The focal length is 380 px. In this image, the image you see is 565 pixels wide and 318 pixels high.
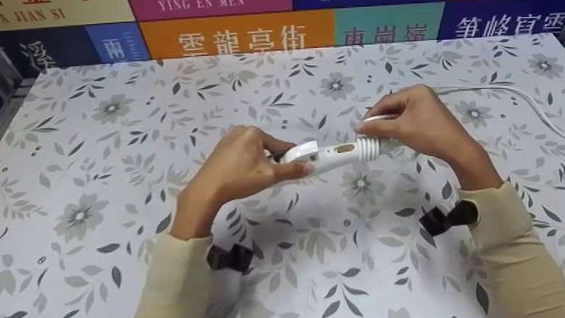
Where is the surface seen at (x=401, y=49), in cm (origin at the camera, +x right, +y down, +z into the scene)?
(25.5, -23.4, 78.6)

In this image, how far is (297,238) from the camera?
0.547 m

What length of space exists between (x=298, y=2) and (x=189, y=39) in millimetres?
240

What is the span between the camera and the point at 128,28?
2.543ft

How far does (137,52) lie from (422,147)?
651 millimetres

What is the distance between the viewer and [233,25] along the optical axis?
77.3 cm

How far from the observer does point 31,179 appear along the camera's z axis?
2.150ft

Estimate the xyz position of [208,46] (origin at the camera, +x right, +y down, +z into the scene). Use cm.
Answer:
(-15.6, -23.8, 80.4)

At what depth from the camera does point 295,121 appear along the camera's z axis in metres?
0.685

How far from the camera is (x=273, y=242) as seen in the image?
0.546m

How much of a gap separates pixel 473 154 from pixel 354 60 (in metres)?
0.436

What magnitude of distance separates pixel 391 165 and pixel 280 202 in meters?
0.188

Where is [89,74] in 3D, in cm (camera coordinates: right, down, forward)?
(-39.9, -17.5, 81.1)

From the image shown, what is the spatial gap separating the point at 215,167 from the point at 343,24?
19.69 inches

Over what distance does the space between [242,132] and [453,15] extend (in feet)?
1.973

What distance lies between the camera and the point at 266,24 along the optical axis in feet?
2.526

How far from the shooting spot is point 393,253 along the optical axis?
0.522 meters

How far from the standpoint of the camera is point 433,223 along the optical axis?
42.7cm
